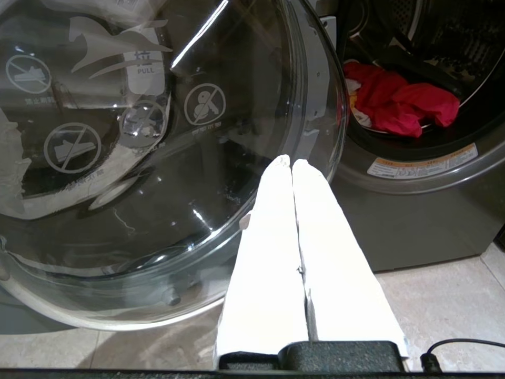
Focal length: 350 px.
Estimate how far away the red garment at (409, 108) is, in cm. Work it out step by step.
Actual span ≈ 21.4 cm
Edge pixels: (357, 92), (452, 121)
Apparent span = √((452 − 357)² + (121 − 92)²) = 99 px
Distance = focal length × actual span / apparent span = 350 × 21.4 / 99 = 75.7 cm
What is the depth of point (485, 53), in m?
0.757
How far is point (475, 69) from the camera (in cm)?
77.9
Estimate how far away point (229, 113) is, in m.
0.423
